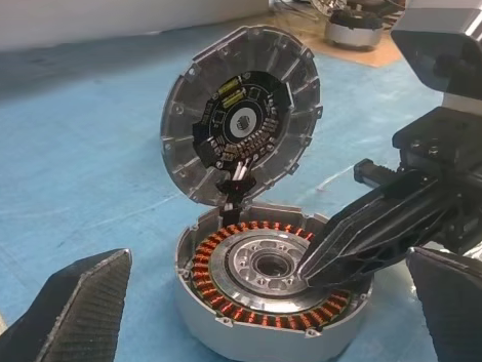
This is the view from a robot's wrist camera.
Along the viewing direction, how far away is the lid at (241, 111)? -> It's about 18.7 cm away.
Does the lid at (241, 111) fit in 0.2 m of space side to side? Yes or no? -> Yes.
